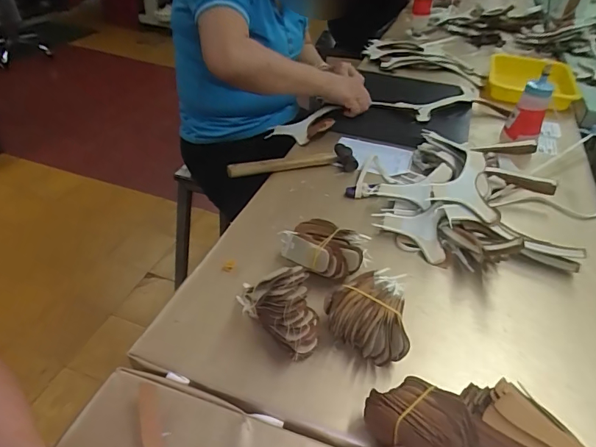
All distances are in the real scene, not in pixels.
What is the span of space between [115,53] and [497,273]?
2.586 m

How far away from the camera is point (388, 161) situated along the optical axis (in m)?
0.767

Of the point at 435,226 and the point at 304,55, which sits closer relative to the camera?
the point at 435,226

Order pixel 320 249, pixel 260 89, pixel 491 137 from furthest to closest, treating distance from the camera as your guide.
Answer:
pixel 491 137 > pixel 260 89 > pixel 320 249

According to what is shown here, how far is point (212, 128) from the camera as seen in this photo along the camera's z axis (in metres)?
0.901

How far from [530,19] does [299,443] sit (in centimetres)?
127.3

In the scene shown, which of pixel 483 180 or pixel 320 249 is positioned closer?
pixel 320 249

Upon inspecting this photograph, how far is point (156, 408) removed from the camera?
38.4 cm

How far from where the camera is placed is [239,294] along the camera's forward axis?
502mm

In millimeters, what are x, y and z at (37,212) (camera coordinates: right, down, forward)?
(-1013, -42, 1660)

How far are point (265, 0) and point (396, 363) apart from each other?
2.307ft

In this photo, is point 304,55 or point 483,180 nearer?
point 483,180

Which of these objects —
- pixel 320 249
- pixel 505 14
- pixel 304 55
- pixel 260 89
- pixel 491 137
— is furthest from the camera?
pixel 505 14

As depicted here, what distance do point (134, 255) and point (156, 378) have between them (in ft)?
3.701

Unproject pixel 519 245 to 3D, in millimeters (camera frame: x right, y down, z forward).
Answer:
(259, 25, 499)

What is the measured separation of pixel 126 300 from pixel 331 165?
95.9cm

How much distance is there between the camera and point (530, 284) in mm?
534

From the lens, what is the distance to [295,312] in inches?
16.42

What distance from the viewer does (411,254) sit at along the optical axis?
1.865 ft

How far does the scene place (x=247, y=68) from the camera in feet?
2.237

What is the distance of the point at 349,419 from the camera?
400mm

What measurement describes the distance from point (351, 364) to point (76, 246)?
4.674 feet

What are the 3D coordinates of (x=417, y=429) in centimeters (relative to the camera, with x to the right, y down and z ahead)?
(9.7, 16.7, 34.5)
